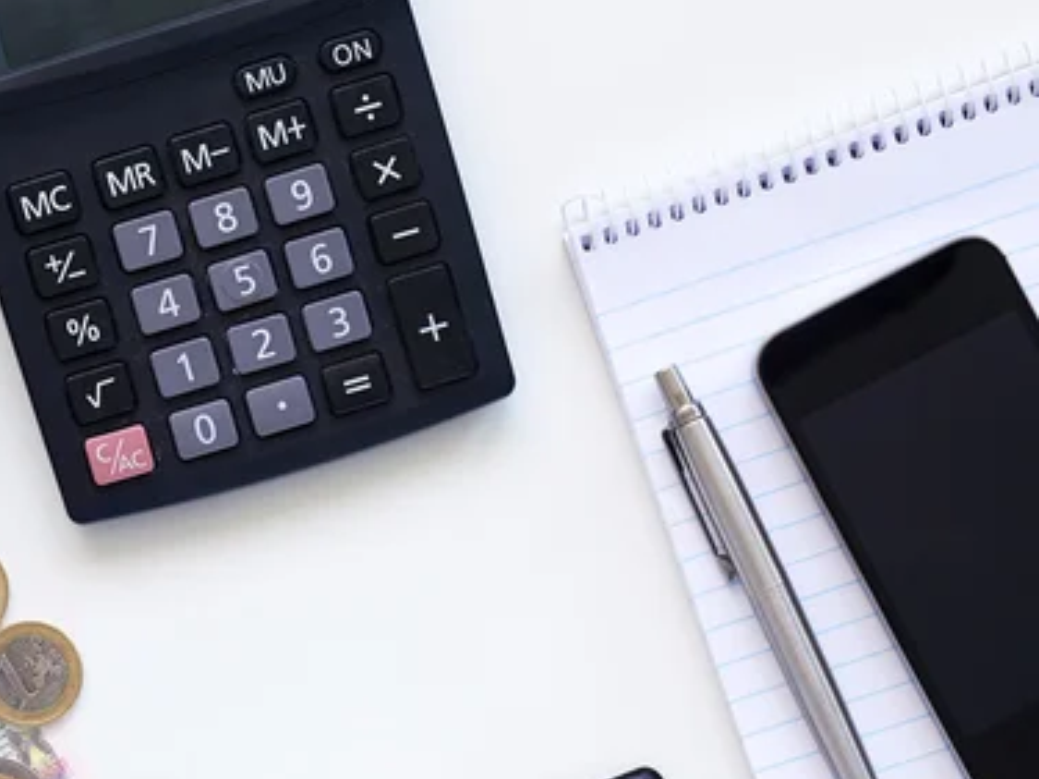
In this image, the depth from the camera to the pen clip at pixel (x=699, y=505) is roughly 0.67m.
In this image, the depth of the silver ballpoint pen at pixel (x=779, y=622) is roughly 0.67m.
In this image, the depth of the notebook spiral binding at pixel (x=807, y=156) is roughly 0.67m.
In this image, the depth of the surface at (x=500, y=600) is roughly 0.68m.
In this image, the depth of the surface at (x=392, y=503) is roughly 0.67m.
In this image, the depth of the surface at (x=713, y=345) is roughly 0.67m.
